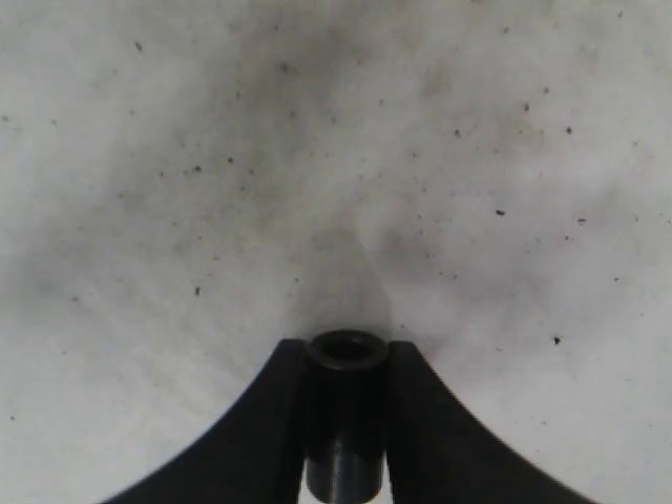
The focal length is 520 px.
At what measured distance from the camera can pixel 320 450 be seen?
109 mm

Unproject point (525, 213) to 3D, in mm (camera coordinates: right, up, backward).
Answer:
(47, 4, -129)

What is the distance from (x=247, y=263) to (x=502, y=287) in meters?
0.065

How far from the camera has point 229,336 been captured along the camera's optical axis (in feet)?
0.423

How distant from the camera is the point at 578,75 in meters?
0.120

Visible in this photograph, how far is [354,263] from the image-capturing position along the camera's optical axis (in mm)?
127

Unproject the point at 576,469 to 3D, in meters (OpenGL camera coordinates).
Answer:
(0.072, -0.072, -0.157)

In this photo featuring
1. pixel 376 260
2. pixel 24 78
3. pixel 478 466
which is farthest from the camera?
pixel 376 260

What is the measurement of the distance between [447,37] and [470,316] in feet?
0.227

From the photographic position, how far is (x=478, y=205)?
0.127 m

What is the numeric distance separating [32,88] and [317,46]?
5.9 cm

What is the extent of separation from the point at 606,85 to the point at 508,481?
9.5cm

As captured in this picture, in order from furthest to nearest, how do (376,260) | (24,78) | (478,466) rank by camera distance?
(376,260) > (24,78) > (478,466)

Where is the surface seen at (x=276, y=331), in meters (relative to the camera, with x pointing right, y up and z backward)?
(-0.015, -0.026, -0.130)

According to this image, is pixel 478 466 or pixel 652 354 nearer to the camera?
pixel 478 466

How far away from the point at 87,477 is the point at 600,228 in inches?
5.78

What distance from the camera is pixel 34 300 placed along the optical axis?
0.395 ft

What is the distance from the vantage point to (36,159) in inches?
4.39

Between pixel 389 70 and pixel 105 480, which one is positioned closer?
pixel 389 70

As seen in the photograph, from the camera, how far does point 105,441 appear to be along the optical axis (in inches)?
5.26

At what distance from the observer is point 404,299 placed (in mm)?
132

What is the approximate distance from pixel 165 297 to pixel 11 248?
0.113 feet

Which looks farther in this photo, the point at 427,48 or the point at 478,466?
the point at 427,48
